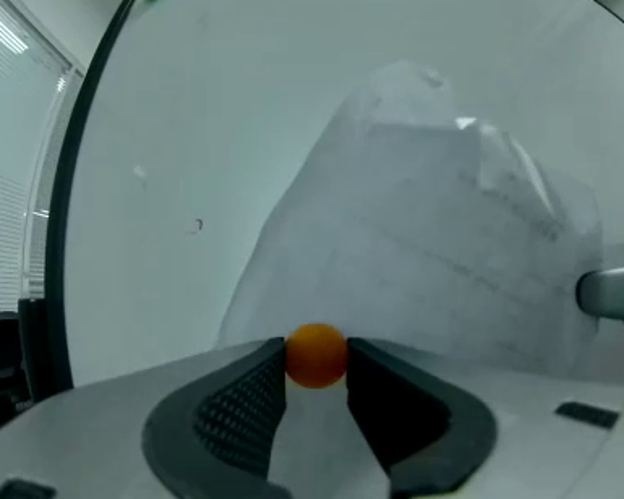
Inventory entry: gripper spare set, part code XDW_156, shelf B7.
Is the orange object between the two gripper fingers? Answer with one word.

Yes

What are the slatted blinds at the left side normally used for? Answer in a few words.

Blocking or controlling light

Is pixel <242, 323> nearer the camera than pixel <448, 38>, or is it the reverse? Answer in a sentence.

It's pixel <242, 323>.

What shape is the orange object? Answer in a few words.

Round, like a ball

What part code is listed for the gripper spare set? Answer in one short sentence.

The part code is XDW_156.

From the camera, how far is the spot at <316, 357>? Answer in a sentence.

It's about 105 mm away.

